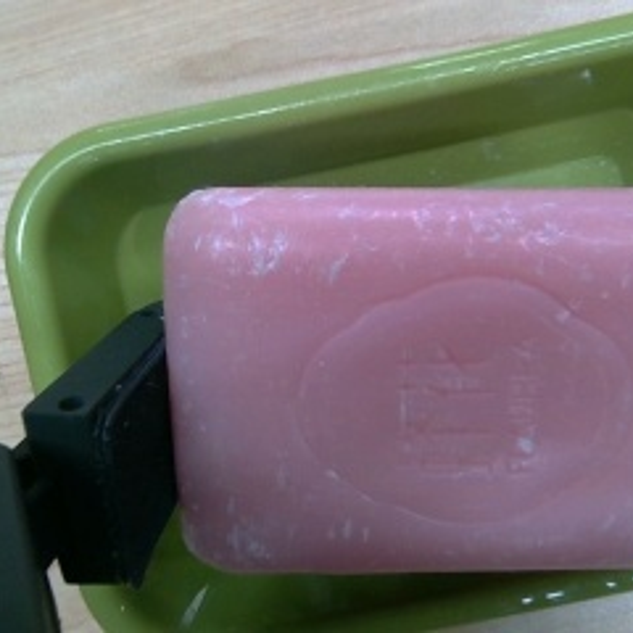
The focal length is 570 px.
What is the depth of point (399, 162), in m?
0.111
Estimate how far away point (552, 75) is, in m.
0.091
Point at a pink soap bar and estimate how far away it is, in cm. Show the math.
Position in the image: (460, 354)
Edges: (461, 191), (461, 568)
Apparent span = 568 - 191 = 377 px
True span ~ 4.9 cm
Distance = focal length * true span / apparent span = 570 * 4.9 / 377 = 7.4 cm
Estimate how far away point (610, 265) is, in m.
0.069
